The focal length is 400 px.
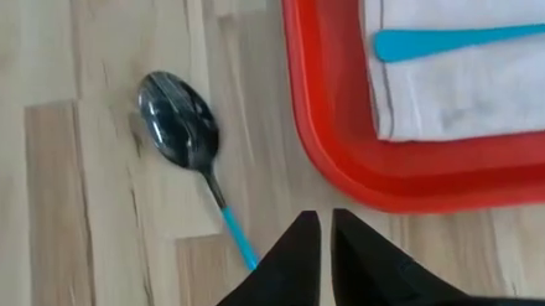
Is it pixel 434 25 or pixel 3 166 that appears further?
pixel 3 166

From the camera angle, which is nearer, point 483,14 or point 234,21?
point 483,14

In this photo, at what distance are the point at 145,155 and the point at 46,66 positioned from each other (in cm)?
9.8

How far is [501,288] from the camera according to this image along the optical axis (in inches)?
9.03

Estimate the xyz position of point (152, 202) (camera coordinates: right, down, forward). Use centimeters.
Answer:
(-7.7, 3.2, 26.0)

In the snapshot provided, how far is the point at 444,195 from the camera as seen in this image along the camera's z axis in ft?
0.718

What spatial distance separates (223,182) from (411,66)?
0.136 metres

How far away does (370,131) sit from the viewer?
0.246 m

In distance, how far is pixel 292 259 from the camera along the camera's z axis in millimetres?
74

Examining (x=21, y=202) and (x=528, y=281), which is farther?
(x=21, y=202)

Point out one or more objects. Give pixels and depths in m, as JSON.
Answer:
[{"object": "white napkin", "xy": [524, 89], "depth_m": 0.232}, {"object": "blue-handled spoon", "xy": [180, 130], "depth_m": 0.246}, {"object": "blue-handled fork", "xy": [499, 35], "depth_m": 0.238}]

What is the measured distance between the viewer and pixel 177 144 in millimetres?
248

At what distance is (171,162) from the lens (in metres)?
0.262

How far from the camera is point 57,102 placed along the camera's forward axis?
27.8 centimetres

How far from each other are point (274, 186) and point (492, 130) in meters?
0.133

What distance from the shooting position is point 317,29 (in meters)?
0.259

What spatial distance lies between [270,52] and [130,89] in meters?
0.097

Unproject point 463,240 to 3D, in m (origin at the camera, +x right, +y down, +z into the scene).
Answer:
(0.114, 0.053, 0.236)
